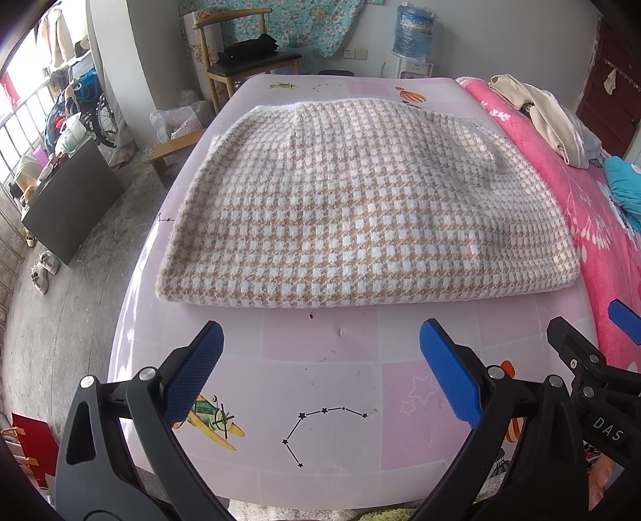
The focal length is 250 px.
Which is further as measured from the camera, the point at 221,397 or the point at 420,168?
the point at 420,168

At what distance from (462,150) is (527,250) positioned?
146 millimetres

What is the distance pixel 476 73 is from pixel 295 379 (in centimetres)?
227.2

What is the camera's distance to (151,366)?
0.176 m

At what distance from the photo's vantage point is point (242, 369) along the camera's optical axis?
0.182m

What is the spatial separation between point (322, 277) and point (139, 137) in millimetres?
1708

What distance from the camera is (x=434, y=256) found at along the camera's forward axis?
188 mm

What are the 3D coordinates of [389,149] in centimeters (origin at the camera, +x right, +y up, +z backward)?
(6.9, 10.9, -23.0)

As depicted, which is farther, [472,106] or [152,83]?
[152,83]

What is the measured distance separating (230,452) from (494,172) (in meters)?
0.411

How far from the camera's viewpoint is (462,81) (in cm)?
51.2

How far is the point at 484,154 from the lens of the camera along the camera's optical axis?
0.247 meters

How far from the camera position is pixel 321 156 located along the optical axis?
241mm

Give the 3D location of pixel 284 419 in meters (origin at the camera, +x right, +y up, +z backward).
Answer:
(-0.030, -0.129, -0.162)

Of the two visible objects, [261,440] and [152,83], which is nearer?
[261,440]

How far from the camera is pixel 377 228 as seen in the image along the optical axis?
0.202 meters

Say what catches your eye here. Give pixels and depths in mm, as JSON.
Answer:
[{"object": "pink mat", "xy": [321, 401], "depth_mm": 170}]

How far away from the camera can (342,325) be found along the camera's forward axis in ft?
0.663
